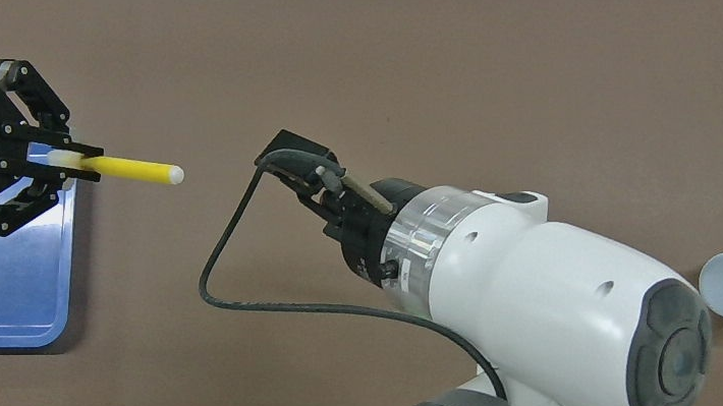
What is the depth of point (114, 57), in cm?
91.2
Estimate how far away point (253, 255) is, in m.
0.88
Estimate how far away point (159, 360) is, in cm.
85.7
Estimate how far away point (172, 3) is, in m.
0.93
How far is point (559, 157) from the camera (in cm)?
89.8
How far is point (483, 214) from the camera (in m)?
0.40
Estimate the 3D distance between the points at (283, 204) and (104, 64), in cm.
29.8
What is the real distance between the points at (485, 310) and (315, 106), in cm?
60.5
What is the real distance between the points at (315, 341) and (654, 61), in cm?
57.6
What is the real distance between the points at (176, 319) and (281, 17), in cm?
41.7
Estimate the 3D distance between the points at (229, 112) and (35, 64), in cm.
26.0
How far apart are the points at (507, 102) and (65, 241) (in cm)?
58.5
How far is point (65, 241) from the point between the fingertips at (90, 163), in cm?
28.1
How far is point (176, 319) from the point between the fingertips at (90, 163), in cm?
29.9
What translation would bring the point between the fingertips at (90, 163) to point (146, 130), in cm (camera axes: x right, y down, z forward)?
-4.9, -7.7, 28.6
